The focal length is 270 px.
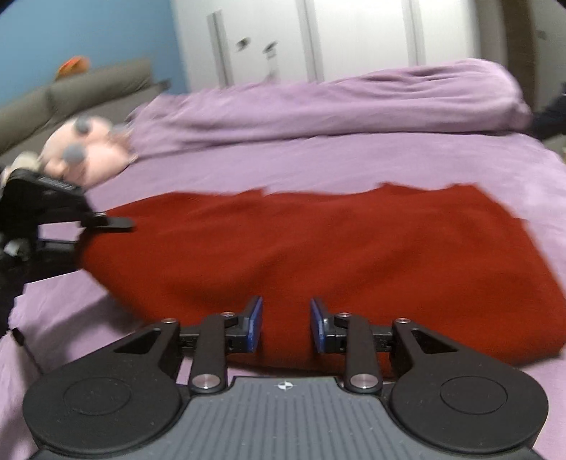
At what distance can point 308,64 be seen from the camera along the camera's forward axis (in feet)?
5.91

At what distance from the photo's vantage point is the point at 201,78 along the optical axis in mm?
2122

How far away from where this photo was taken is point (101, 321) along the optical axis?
229mm

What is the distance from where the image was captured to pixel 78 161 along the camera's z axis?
65.1cm

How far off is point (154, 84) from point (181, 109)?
1089 millimetres

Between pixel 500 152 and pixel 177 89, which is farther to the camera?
pixel 177 89

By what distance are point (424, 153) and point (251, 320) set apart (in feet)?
1.66

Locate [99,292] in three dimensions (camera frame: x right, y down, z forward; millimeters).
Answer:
(-231, 75, 271)

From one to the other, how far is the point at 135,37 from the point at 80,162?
1661 millimetres

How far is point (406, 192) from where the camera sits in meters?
0.32

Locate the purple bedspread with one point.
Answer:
[354,162]

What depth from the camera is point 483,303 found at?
15.0 centimetres

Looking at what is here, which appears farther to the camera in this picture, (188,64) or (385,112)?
(188,64)

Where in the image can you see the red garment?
(318, 255)

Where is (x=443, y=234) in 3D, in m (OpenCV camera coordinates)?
(0.153, 0.003, 0.222)

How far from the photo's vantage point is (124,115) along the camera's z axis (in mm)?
1341

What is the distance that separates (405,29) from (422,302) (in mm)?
2096

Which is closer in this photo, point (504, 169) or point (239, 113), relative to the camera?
point (504, 169)

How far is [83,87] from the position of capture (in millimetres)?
1026
